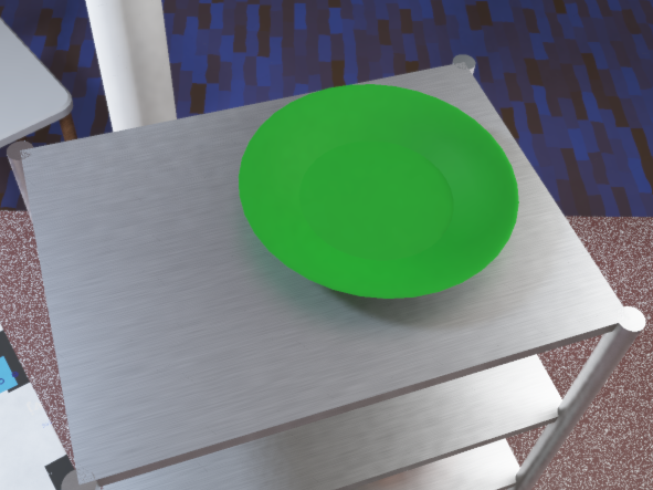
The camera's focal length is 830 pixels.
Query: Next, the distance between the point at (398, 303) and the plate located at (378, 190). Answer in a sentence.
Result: It's about 8.7 cm.
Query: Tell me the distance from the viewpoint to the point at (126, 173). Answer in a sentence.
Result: Its depth is about 55.4 cm.
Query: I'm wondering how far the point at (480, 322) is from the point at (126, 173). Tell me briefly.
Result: Just about 25.1 cm.
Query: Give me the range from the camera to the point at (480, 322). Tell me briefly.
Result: Looks like 49.9 cm.
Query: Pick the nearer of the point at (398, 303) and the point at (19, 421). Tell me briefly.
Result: Going with the point at (398, 303).
